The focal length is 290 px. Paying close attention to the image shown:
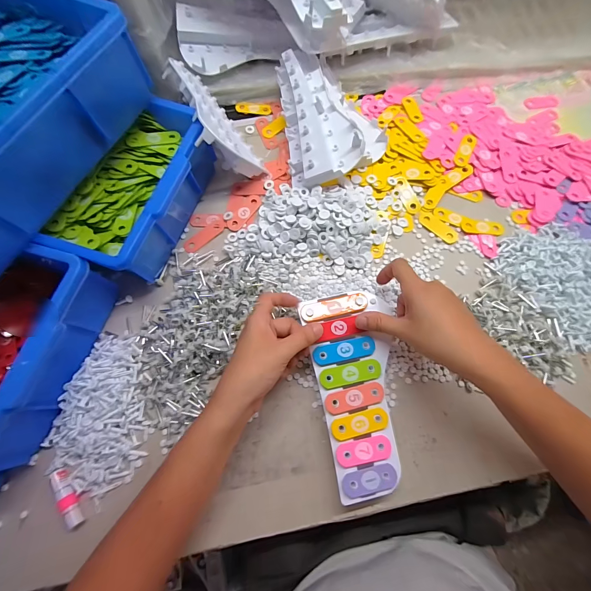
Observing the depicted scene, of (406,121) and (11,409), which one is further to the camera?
(406,121)

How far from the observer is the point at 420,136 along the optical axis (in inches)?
18.66

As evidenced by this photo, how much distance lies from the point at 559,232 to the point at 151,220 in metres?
0.560

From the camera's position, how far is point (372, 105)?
51.2 cm

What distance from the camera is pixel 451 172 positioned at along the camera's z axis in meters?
0.457

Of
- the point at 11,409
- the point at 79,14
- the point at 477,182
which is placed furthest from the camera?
the point at 477,182

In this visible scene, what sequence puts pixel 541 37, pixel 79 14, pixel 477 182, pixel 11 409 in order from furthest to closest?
pixel 541 37 > pixel 477 182 > pixel 79 14 > pixel 11 409

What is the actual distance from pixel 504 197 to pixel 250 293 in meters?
0.422

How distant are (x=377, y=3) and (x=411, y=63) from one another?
0.385 ft

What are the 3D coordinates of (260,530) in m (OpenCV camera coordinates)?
(-0.040, 0.271, 0.340)

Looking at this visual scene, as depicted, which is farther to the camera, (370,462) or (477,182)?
(477,182)

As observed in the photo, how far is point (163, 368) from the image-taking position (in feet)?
1.297

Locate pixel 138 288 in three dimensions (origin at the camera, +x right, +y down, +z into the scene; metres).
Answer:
(-0.230, -0.010, 0.437)

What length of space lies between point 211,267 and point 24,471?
0.336 meters

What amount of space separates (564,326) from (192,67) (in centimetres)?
68.7

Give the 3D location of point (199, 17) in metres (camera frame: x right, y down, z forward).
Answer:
(-0.154, -0.448, 0.474)

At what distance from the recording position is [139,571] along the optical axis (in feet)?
0.813

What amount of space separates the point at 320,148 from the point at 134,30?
1.003 ft

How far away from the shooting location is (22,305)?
43.5cm

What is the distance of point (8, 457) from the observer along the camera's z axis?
32.8 centimetres

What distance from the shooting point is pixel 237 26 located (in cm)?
48.3

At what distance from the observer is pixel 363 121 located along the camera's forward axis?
1.563 ft

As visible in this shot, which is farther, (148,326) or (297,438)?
(148,326)
